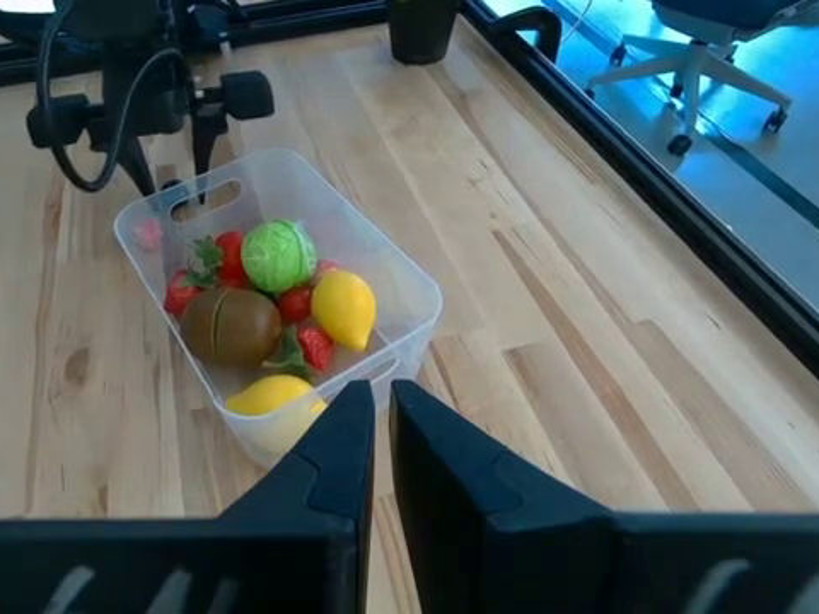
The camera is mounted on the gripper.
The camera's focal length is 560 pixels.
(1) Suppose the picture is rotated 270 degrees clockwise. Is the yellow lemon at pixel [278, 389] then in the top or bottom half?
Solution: bottom
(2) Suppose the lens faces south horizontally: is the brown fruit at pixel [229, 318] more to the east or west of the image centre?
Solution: east
